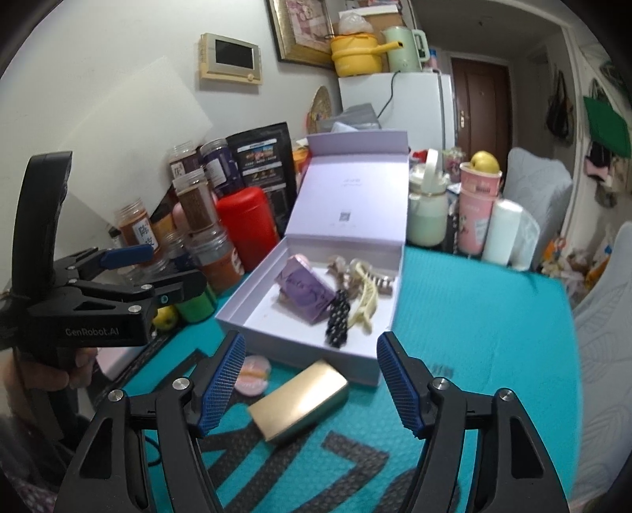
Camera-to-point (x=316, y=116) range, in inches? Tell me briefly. About 26.1 inches.
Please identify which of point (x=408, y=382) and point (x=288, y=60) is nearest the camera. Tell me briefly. Point (x=408, y=382), it seems.
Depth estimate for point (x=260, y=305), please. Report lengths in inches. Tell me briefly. Approximately 15.7 inches.
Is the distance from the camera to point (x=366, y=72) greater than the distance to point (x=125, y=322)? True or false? true
